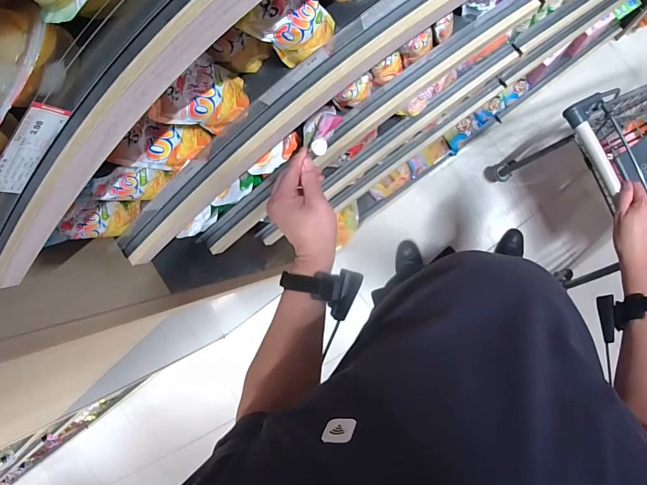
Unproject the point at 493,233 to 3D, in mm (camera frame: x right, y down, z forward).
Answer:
(647, -39, 1414)

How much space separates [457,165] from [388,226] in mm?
357

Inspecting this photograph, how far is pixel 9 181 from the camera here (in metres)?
0.252

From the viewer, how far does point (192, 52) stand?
0.245 m

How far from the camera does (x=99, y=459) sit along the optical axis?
1936 mm

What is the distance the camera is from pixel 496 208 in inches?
55.35

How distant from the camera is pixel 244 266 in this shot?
3.953 feet

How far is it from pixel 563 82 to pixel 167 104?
1.435 metres

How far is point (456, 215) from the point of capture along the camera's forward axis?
1.446m

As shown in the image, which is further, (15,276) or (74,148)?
(15,276)

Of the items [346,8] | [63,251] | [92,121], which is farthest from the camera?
[63,251]

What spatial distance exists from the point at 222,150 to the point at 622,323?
0.598 metres

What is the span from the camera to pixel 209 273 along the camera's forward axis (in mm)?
1086

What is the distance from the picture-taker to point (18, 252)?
28.5 cm

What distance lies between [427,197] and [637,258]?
1048 mm

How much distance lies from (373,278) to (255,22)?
125.5 cm

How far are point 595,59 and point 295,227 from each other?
1.494 meters

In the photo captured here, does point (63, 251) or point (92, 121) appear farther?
point (63, 251)

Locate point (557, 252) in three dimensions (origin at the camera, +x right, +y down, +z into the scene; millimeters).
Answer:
(894, 27, 1321)

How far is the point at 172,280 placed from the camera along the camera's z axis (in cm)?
85.4

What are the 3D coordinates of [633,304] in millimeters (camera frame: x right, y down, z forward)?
(438, 80, 423)

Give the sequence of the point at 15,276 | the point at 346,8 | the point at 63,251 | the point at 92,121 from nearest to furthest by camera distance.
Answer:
the point at 92,121, the point at 15,276, the point at 346,8, the point at 63,251
